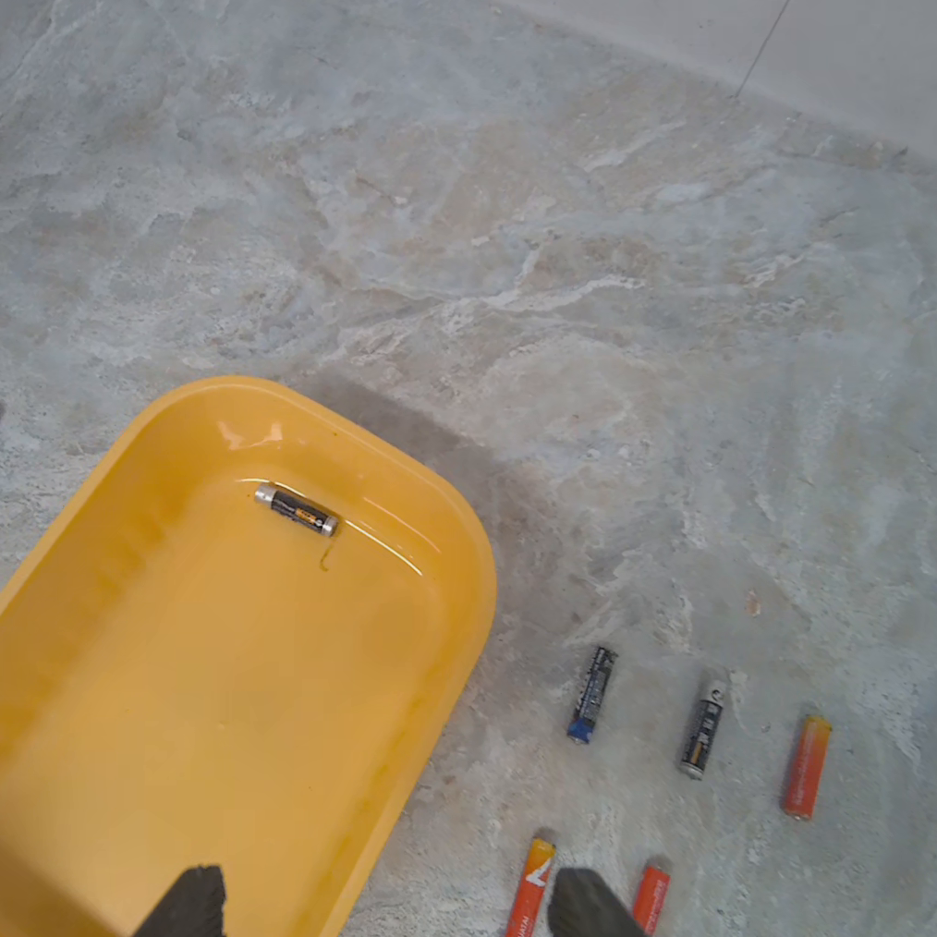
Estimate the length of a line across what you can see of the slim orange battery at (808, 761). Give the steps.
Physical size ≈ 4.4 cm
Opposite edges: (795, 817), (819, 716)
Size in pixels = sqrt((819 - 795)^2 + (817 - 716)^2) = 104 px
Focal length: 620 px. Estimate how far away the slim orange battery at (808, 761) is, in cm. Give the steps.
Distance from the camera = focal length * physical size / size in pixels = 620 * 4.4 / 104 = 26.2 cm
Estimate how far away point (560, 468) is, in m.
0.331
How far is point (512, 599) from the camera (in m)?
0.310
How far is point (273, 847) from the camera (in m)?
0.273
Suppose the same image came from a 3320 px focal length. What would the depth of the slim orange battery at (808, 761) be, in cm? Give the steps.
Distance from the camera = focal length * physical size / size in pixels = 3320 * 4.4 / 104 = 140.5 cm
